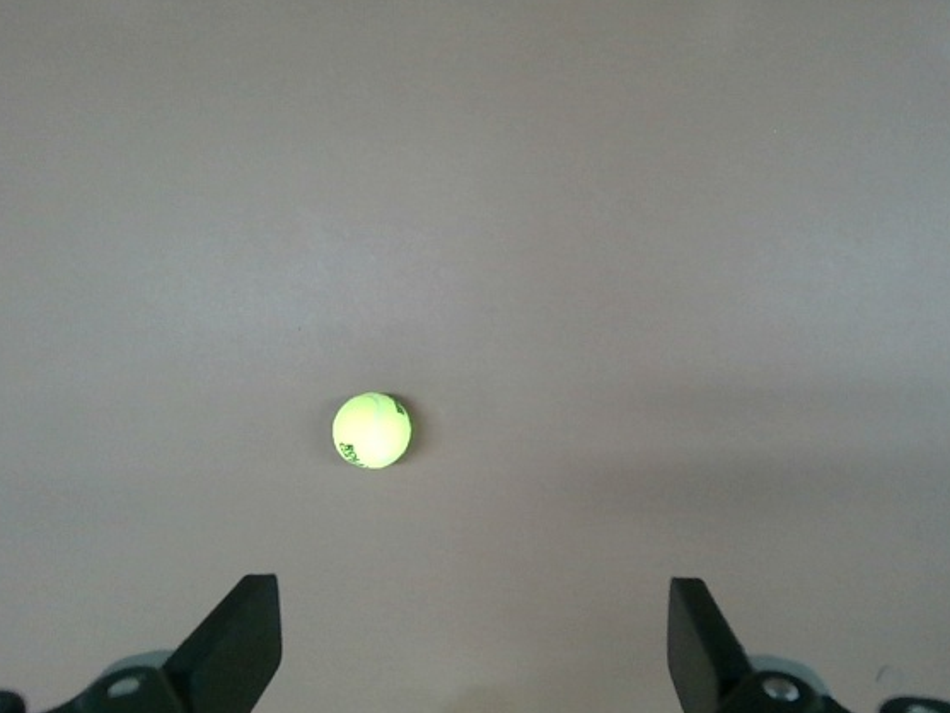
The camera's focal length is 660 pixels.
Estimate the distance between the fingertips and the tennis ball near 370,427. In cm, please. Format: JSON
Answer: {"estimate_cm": 42.1}
